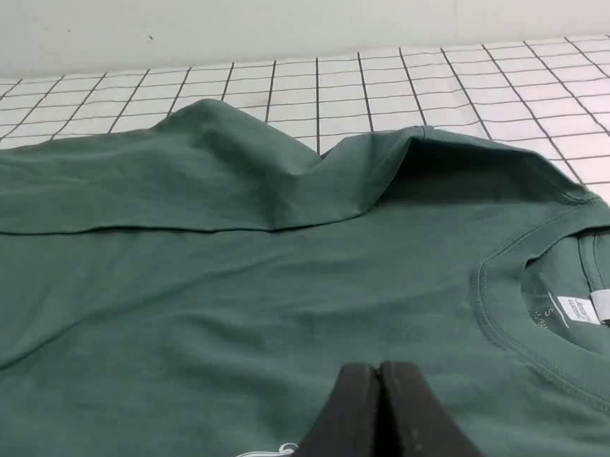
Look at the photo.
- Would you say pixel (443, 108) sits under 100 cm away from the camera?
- Yes
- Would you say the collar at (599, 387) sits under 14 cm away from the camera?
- No
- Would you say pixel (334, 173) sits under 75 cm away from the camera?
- Yes
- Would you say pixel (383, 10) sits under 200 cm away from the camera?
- Yes
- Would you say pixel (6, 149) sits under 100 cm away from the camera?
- Yes
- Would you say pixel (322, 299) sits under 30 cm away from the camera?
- No
